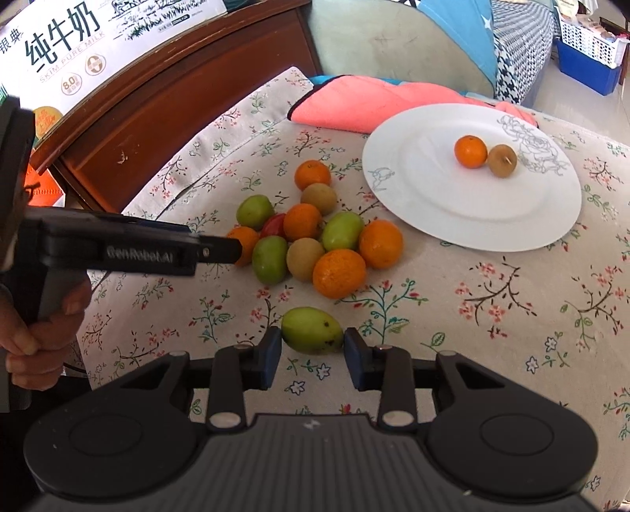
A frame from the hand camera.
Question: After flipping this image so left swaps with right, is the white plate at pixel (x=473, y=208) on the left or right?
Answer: left

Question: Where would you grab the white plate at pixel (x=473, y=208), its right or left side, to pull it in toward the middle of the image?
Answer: left

